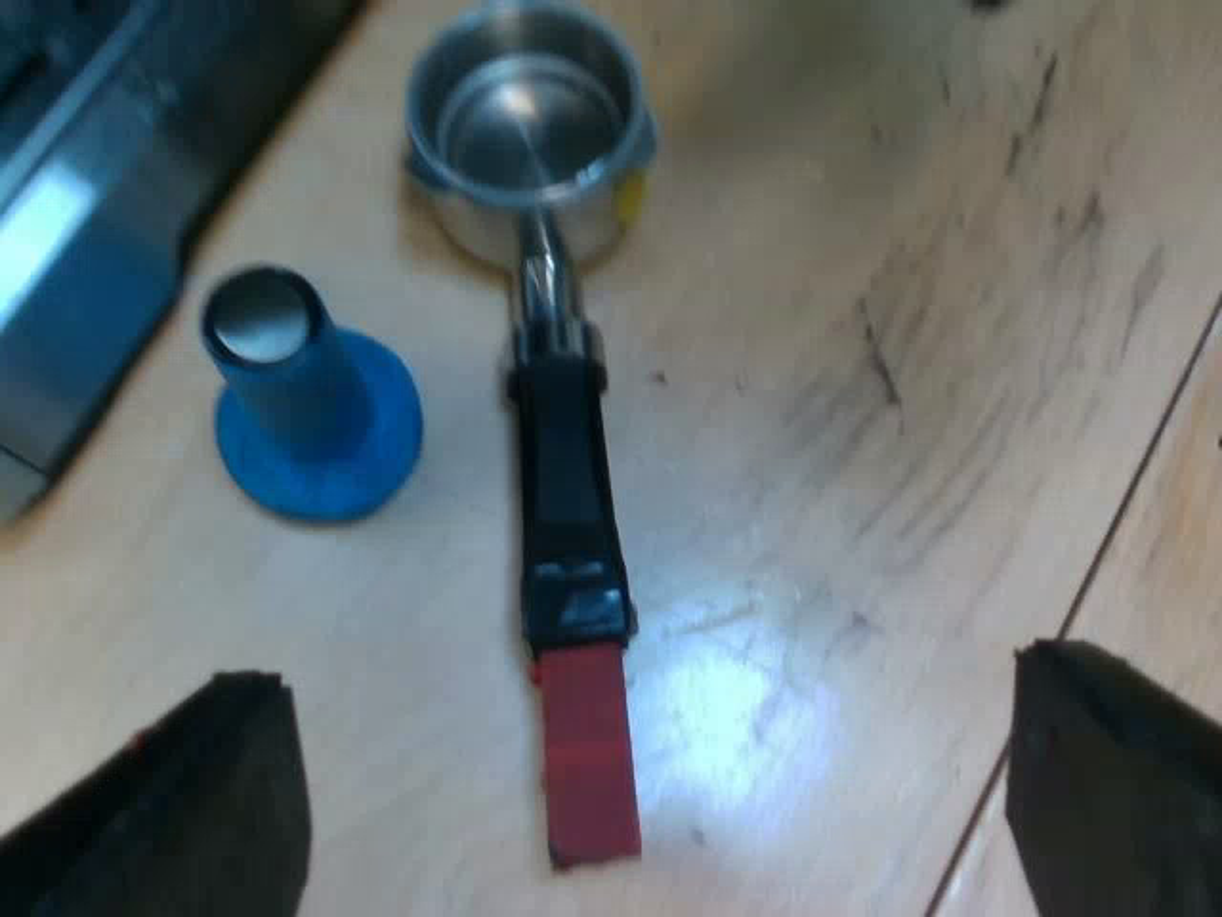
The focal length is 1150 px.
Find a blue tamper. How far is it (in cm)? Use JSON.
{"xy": [306, 402], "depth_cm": 25.0}
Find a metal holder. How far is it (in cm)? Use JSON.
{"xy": [568, 459], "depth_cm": 27.8}
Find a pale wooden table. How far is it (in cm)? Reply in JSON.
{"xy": [917, 383], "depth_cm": 31.6}
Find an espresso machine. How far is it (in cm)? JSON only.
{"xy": [96, 211], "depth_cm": 26.1}
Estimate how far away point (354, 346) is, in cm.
29.2
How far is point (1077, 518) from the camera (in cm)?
30.9
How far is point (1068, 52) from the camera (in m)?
0.346
